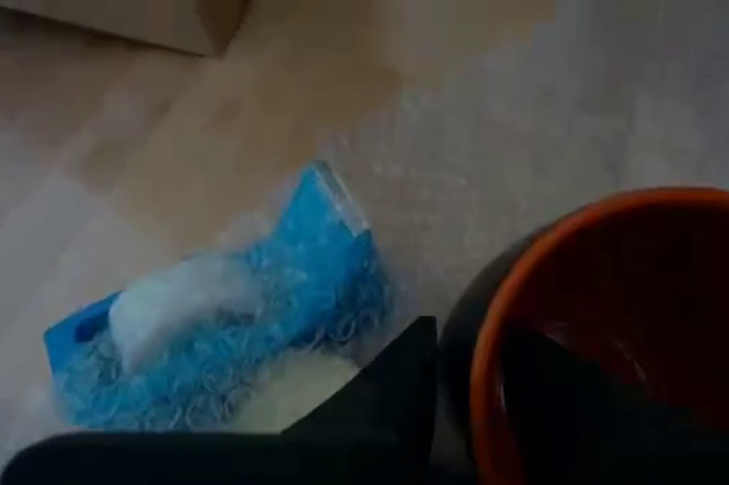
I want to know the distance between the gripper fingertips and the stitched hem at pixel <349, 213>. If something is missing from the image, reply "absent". absent
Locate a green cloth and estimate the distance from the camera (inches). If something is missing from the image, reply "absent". absent
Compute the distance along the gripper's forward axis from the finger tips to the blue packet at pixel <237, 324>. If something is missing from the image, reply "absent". Looks like 1.7 inches.
